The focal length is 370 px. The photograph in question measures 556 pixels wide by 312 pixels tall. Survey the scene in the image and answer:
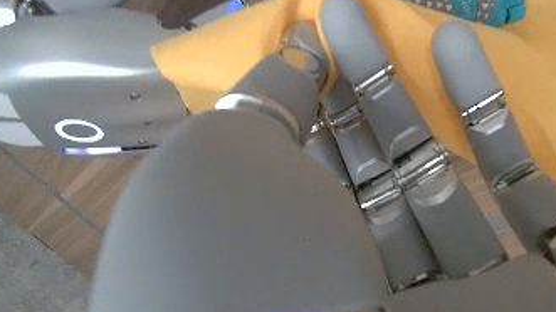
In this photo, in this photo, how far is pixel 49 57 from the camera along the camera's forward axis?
176 millimetres

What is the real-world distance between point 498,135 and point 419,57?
0.115ft

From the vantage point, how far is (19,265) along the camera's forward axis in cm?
70.0

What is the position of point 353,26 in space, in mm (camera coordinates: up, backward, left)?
(35, -110, -23)

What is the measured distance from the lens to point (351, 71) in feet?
0.357

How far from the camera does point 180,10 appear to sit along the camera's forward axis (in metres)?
0.329

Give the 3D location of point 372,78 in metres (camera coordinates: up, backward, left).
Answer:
(0.021, -0.106, -0.028)

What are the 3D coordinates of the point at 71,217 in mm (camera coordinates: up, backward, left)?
(-89, -629, 305)

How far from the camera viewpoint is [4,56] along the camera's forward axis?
0.180m

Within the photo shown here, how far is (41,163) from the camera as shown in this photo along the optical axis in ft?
1.904

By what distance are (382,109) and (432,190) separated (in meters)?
0.026

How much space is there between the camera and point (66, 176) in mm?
568

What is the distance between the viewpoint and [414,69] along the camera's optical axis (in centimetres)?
12.1

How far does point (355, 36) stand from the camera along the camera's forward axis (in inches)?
4.29
